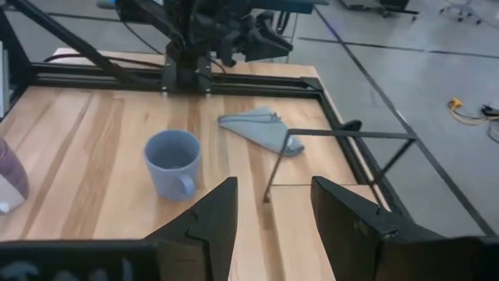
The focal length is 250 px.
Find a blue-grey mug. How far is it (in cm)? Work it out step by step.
Location: (172, 151)
Opposite edges: (172, 130), (172, 200)
Size in the image = 200 - 130 = 70 px
True size ~ 12.1 cm
Depth = focal length * true size / size in the image = 250 * 12.1 / 70 = 43.2 cm
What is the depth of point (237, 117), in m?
0.585
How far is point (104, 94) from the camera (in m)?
0.603
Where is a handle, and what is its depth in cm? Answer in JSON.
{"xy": [188, 183], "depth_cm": 39.1}
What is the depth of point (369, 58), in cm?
297.8
